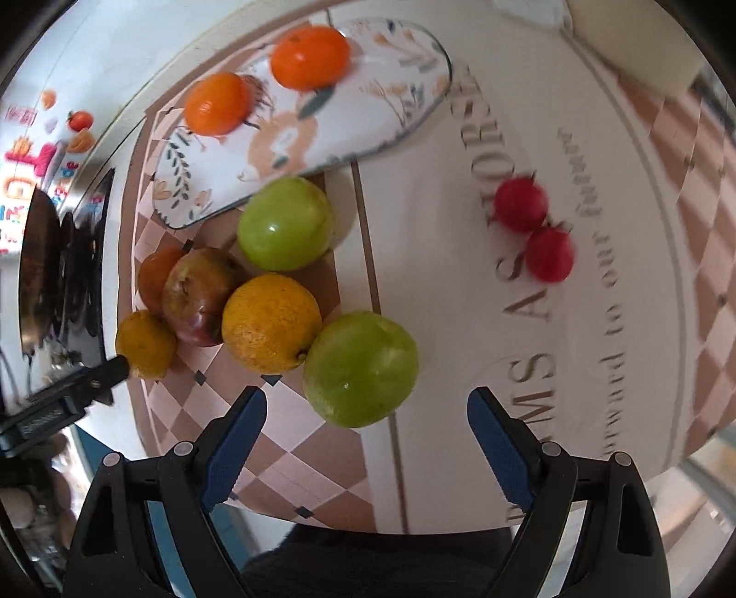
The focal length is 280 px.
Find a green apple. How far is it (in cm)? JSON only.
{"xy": [361, 366], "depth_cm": 12.1}
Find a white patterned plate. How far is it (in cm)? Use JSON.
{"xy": [399, 77], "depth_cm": 15.2}
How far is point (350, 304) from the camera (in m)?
0.174
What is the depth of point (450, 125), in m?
0.153
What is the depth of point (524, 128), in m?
0.138
